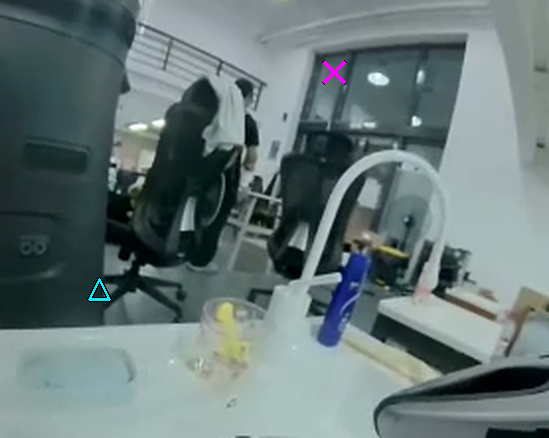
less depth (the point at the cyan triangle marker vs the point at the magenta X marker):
point at the cyan triangle marker
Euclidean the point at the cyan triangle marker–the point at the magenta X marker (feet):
22.2
